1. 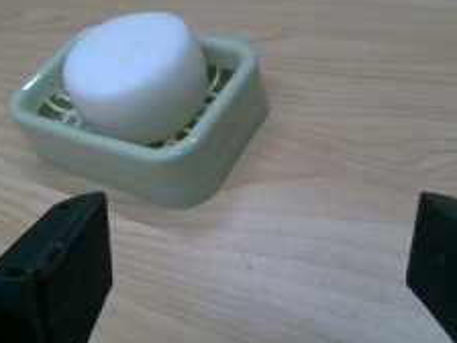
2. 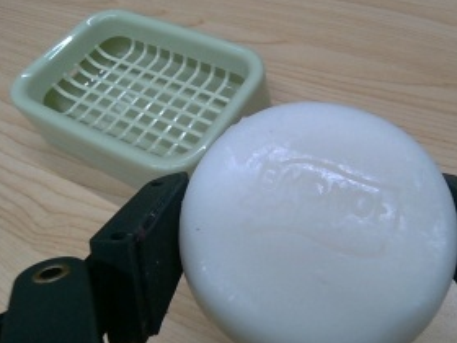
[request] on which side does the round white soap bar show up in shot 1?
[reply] Left.
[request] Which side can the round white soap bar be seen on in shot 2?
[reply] Right.
